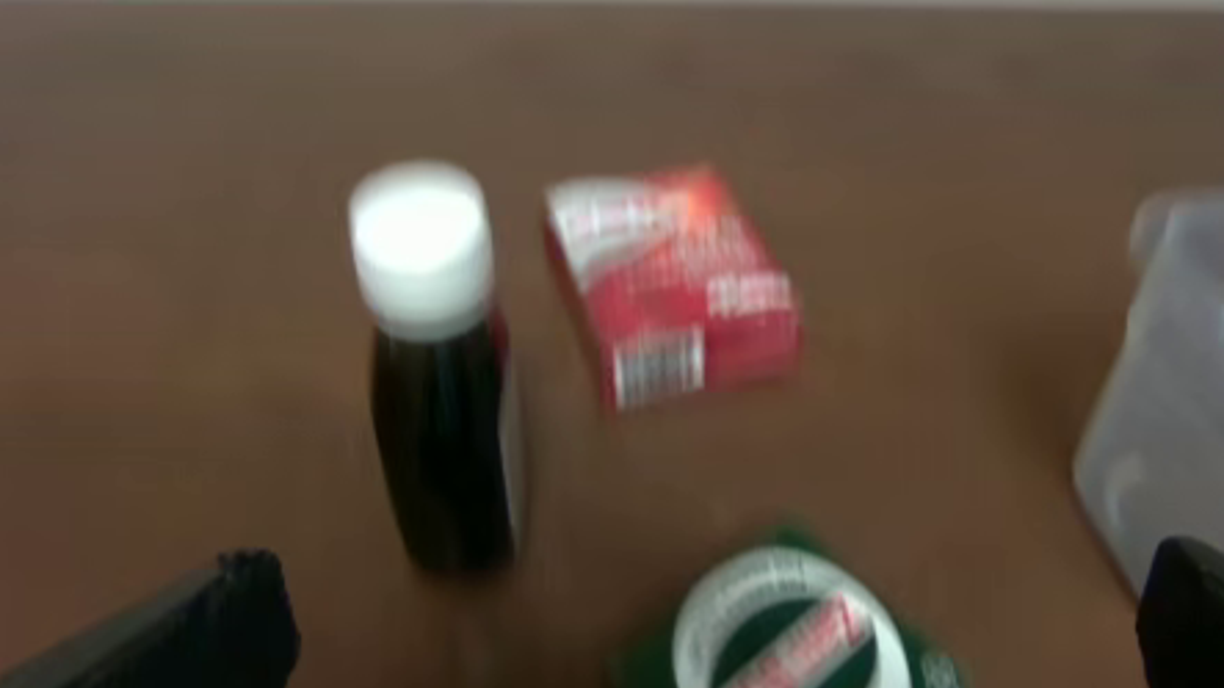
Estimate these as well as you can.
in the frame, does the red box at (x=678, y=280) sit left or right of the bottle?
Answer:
right
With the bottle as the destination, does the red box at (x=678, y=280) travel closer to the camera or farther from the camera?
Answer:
closer
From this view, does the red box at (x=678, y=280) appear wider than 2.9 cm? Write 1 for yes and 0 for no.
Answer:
1
